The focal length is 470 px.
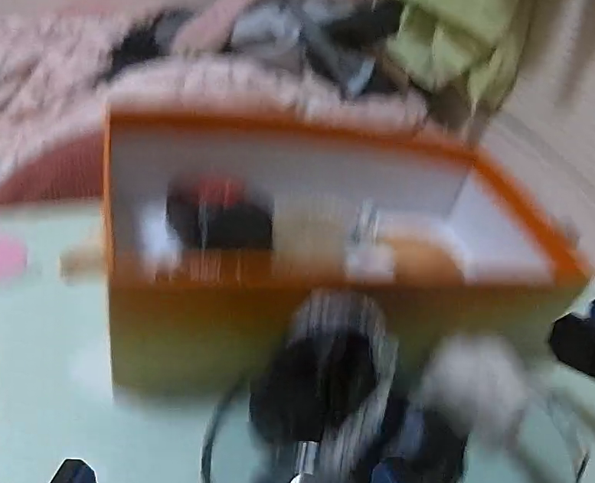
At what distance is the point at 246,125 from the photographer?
0.794 feet

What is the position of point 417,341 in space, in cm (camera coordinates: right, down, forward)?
(5.1, 4.0, 19.0)

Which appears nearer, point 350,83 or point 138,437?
point 138,437

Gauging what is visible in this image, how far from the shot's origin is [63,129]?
20.52 inches

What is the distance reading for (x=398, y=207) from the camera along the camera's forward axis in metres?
0.310

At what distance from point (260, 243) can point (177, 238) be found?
0.045 meters

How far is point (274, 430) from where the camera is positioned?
5.83 inches

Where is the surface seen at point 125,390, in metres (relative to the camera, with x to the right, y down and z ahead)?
(-0.064, 0.055, 0.161)

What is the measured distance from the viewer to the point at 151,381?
0.160 meters

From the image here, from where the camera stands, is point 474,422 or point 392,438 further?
point 474,422

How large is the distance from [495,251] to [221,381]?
0.203 m

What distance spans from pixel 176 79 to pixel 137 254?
1.238 ft

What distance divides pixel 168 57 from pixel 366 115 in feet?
1.271

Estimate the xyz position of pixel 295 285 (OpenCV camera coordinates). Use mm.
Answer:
(-1, 13, 144)

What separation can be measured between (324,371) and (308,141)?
15.4 cm

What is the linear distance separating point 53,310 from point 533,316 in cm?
22.8

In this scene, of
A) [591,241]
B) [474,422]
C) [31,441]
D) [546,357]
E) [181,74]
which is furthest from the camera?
[591,241]

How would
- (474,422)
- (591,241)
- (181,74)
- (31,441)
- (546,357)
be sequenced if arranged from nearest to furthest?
(31,441) → (474,422) → (546,357) → (181,74) → (591,241)

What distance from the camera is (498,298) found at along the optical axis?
0.620 feet

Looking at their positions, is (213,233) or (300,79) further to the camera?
(300,79)

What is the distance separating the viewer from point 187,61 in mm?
565

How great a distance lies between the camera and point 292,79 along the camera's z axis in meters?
0.881

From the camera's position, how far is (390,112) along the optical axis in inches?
36.78
